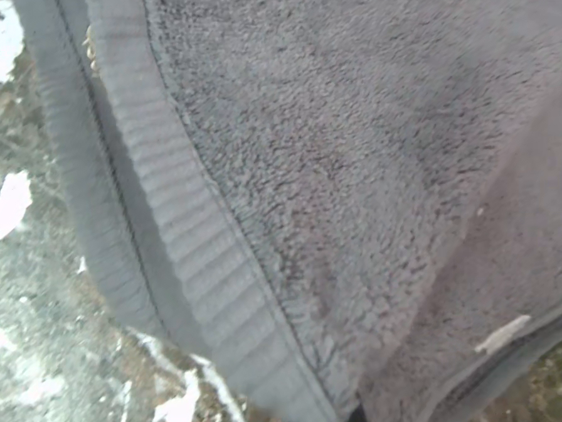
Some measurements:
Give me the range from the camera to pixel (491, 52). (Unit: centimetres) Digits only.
17
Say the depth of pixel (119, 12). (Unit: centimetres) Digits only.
13
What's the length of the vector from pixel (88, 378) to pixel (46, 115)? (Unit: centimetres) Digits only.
11
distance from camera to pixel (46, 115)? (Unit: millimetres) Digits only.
193
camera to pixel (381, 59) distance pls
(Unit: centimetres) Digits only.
15
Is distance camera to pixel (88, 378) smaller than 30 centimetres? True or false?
True.
